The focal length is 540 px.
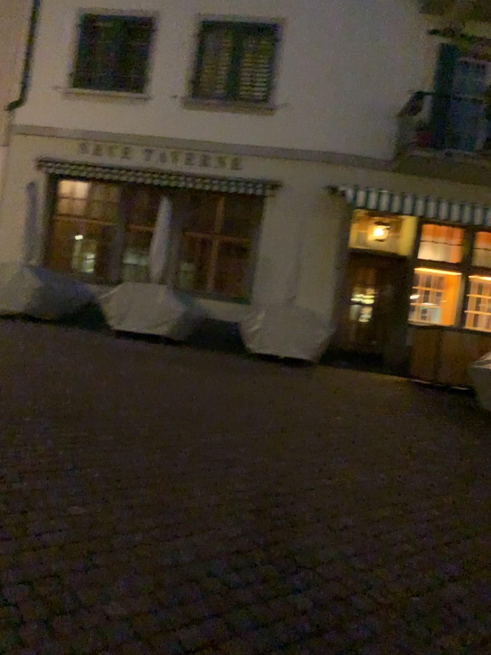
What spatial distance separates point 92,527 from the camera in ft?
8.34

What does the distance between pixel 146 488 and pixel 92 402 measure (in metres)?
1.69

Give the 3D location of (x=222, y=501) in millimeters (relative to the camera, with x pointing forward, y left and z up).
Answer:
(3051, 124, -1014)

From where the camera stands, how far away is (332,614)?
2.16 metres

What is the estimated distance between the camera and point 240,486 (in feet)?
10.9

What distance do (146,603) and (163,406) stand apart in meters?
2.82

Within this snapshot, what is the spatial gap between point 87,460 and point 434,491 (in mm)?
2325

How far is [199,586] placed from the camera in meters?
2.21

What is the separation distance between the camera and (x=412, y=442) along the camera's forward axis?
486cm

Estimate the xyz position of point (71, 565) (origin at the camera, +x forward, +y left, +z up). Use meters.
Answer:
(2.21, 0.70, -1.00)

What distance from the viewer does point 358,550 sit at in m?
2.72

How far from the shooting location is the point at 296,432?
184 inches

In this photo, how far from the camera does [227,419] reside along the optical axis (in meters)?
4.77

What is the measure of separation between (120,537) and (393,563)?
131 centimetres

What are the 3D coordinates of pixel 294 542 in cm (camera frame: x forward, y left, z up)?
(270, -25, -110)

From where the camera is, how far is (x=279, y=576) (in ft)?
7.80
